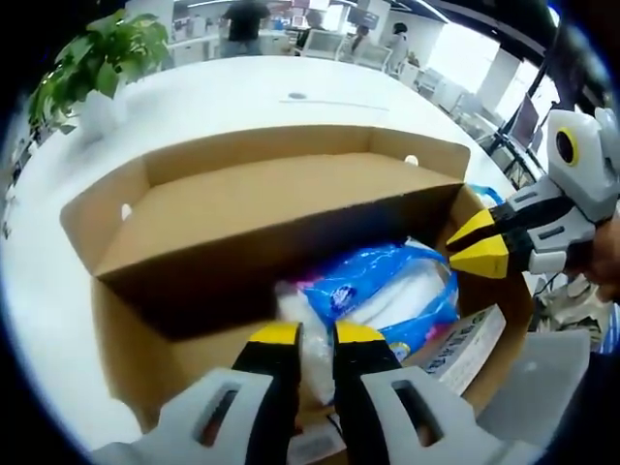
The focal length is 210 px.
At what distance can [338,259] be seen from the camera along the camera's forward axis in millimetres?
143

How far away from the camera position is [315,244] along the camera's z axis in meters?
0.125

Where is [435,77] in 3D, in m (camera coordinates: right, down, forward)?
(2.511, -3.279, 2.880)

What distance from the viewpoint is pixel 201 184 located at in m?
0.156

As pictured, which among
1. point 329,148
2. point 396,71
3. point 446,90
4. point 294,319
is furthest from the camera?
point 446,90

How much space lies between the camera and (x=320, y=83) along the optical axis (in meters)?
0.469

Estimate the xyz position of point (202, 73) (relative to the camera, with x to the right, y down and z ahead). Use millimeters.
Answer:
(-380, -522, 443)

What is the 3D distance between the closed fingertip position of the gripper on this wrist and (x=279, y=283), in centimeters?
3.0

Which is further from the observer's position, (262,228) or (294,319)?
(294,319)

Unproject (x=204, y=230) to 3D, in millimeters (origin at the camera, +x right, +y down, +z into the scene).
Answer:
(-55, 0, 90)

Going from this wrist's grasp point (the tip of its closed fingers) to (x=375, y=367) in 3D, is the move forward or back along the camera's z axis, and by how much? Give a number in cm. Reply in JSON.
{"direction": "back", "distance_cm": 6.1}

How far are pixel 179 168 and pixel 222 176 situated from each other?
0.063 meters

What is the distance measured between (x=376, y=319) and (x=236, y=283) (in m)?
0.093

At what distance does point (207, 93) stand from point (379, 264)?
50.2cm

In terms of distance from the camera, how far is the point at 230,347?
0.127 metres

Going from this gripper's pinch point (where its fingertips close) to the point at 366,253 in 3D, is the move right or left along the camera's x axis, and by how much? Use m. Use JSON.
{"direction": "right", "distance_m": 0.038}

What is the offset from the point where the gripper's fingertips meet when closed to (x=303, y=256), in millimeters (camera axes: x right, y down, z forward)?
(-6, -34, 5)

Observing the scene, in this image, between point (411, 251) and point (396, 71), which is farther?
point (396, 71)

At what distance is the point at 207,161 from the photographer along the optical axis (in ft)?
0.622

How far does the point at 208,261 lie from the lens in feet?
0.303

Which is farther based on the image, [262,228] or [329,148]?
[329,148]

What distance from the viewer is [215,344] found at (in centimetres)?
12.5

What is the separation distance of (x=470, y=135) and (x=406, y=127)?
2.239 metres

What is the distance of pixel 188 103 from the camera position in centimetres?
31.3

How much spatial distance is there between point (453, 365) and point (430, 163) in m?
0.201

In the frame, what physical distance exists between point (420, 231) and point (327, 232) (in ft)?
0.406

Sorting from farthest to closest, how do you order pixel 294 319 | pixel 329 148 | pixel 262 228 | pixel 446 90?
pixel 446 90 → pixel 329 148 → pixel 294 319 → pixel 262 228
